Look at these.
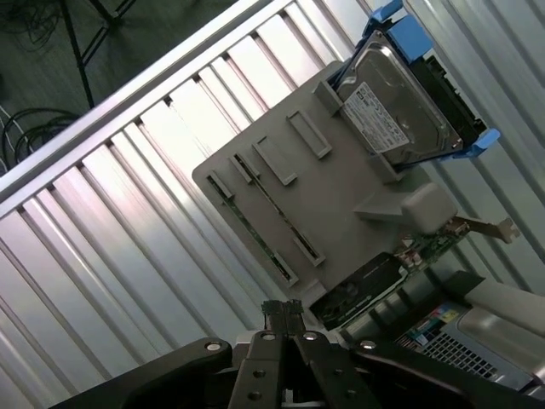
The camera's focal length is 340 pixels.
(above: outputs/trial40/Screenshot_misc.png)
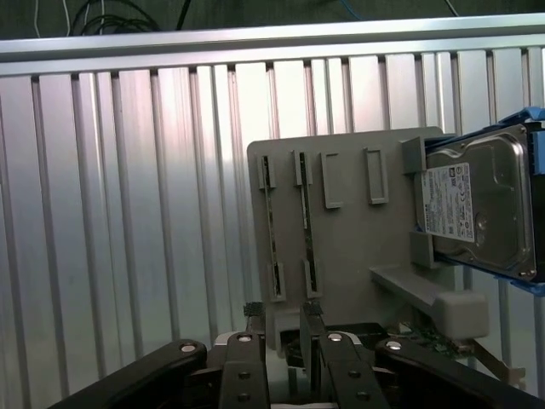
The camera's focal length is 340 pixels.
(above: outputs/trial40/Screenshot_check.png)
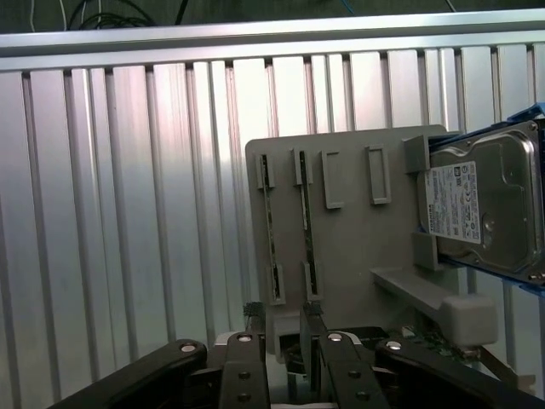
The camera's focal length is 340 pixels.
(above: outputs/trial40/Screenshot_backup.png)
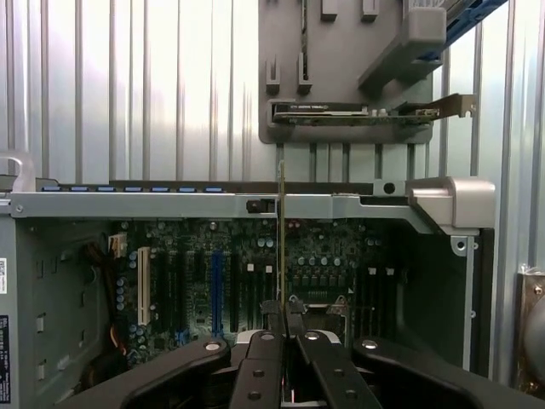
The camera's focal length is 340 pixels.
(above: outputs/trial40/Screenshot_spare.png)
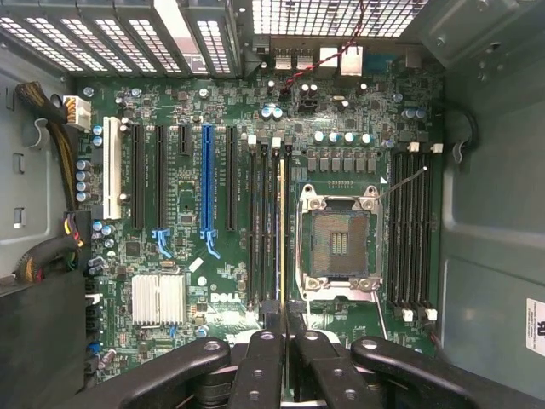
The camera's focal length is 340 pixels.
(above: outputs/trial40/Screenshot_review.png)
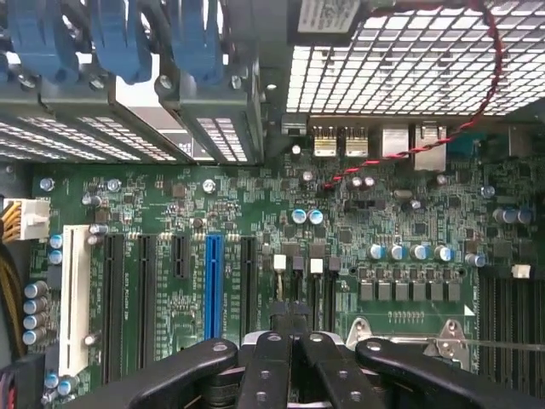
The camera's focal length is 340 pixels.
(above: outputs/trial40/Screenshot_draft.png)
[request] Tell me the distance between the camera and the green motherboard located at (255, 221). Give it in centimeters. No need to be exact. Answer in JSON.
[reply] {"answer_cm": 20}
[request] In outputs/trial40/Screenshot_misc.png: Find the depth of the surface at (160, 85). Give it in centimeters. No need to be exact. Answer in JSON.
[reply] {"answer_cm": 37}
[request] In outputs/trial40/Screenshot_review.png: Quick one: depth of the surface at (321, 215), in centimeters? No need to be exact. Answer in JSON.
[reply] {"answer_cm": 30}
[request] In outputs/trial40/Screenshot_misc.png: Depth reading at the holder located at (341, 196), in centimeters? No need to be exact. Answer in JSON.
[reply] {"answer_cm": 37}
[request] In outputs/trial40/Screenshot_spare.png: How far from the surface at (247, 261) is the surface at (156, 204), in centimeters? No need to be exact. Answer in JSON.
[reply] {"answer_cm": 17}
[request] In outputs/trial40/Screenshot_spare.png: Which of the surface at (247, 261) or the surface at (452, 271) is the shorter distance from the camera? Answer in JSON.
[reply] {"answer": "surface at (452, 271)"}
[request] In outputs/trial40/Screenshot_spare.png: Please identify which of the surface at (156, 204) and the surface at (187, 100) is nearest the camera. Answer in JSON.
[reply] {"answer": "surface at (156, 204)"}
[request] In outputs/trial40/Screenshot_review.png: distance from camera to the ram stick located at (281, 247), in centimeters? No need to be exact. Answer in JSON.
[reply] {"answer_cm": 29}
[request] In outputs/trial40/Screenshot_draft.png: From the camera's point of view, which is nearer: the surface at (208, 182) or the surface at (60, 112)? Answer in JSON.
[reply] {"answer": "surface at (60, 112)"}
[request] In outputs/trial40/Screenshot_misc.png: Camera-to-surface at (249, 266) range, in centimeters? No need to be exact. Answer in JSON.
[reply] {"answer_cm": 37}
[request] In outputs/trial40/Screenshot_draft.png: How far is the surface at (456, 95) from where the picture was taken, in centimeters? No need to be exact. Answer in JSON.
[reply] {"answer_cm": 14}
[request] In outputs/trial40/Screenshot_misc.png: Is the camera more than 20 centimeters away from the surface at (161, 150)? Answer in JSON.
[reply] {"answer": true}
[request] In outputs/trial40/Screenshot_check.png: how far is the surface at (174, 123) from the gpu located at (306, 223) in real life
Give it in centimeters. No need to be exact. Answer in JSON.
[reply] {"answer_cm": 17}
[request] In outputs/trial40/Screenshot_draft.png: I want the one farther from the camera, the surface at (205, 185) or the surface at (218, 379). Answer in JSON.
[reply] {"answer": "surface at (205, 185)"}
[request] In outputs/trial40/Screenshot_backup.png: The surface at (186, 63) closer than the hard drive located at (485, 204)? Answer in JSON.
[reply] {"answer": false}
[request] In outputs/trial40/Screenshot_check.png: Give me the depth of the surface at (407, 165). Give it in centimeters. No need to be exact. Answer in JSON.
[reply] {"answer_cm": 34}
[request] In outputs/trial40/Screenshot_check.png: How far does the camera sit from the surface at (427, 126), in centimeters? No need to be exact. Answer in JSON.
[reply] {"answer_cm": 36}
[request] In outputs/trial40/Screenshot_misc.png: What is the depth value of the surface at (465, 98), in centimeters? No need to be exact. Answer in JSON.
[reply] {"answer_cm": 38}
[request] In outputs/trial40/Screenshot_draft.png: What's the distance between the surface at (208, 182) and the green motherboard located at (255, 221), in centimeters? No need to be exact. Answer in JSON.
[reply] {"answer_cm": 4}
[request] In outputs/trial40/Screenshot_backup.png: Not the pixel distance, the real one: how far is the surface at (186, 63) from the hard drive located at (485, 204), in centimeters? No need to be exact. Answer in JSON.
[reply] {"answer_cm": 30}
